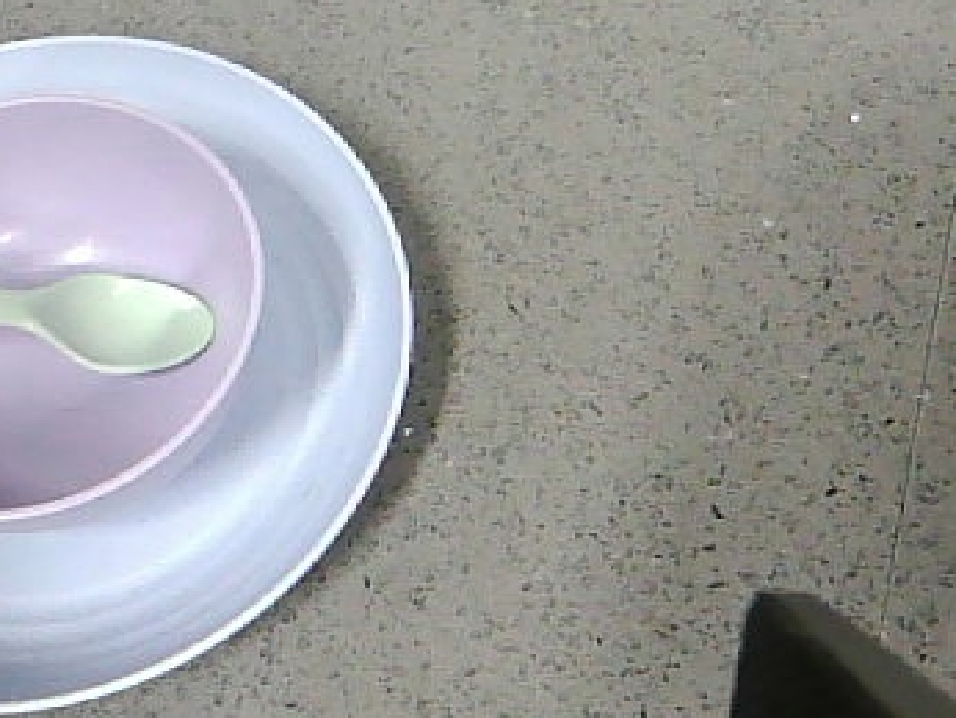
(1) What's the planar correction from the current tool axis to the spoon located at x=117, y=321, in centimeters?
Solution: 7.0 to the left, then 6.9 down
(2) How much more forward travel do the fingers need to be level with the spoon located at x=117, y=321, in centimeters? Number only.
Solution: 28.2
